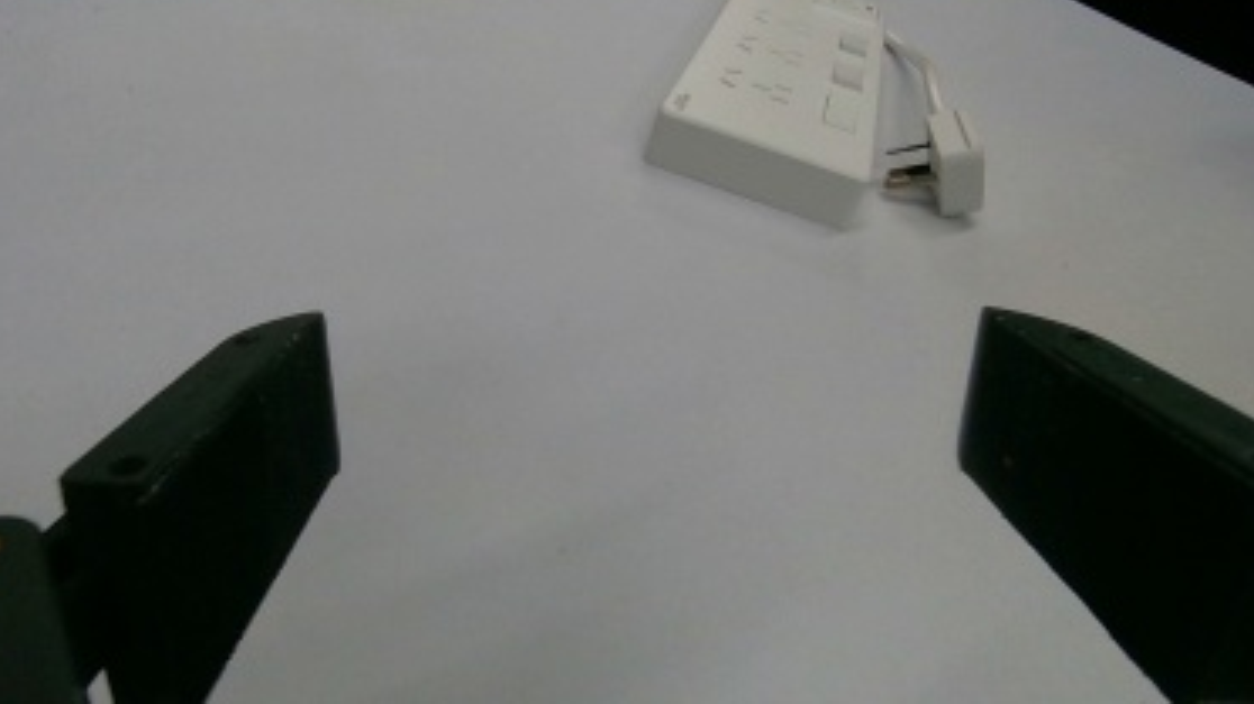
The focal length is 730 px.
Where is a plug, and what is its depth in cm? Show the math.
Location: (955, 173)
Endpoints: (934, 191), (967, 121)
Span in pixels = sqrt((967 - 934)**2 + (191 - 121)**2) = 77 px
Real span ~ 3.1 cm
Distance = focal length * real span / span in pixels = 730 * 3.1 / 77 = 29.4 cm
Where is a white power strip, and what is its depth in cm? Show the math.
Location: (766, 122)
Endpoints: (693, 61), (876, 122)
Span in pixels = sqrt((876 - 693)**2 + (122 - 61)**2) = 193 px
Real span ~ 8.2 cm
Distance = focal length * real span / span in pixels = 730 * 8.2 / 193 = 31.0 cm
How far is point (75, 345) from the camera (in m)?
0.191
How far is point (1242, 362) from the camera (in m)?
0.271
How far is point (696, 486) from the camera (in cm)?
19.0
